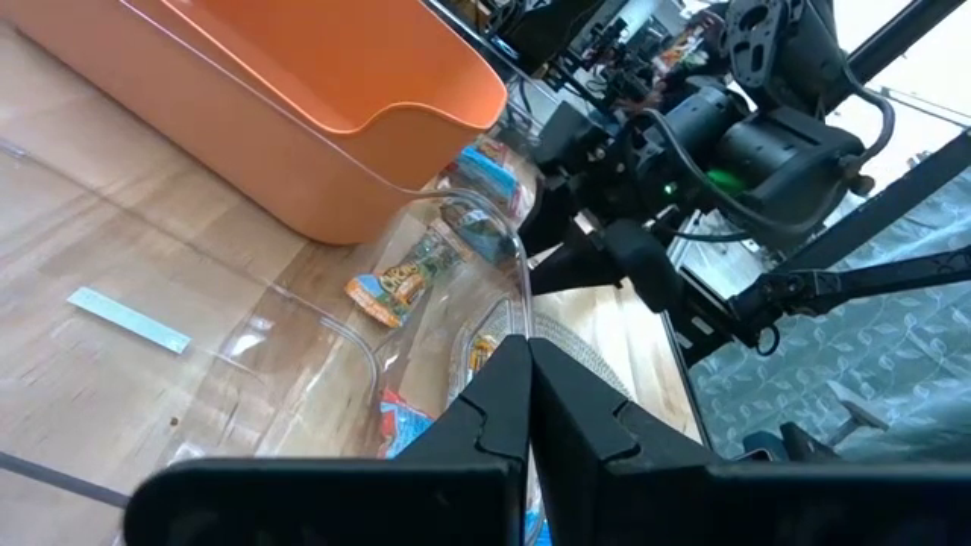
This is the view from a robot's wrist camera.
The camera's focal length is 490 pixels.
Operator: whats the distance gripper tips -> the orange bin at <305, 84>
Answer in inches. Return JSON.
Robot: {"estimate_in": 15.1}
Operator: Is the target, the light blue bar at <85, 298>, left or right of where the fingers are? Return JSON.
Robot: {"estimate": "left"}
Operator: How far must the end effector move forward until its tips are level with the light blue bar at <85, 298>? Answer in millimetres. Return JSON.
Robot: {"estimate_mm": 77}
